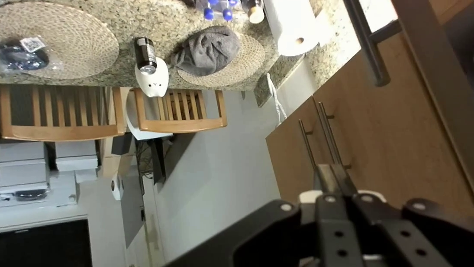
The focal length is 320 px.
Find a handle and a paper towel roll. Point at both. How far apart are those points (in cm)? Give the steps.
Handle: pixel (304, 132), depth ≈ 81.4 cm
Paper towel roll: pixel (291, 17), depth ≈ 102.2 cm
Difference across the image ≈ 38.6 cm
Depth difference = 102.2 − 81.4 = 20.8 cm
Total distance = √(difference across the image² + depth difference²) = √(38.6² + 20.8²) = 43.8 cm
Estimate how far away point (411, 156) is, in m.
0.582
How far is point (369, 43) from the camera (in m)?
0.250
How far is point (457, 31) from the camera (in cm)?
55.9
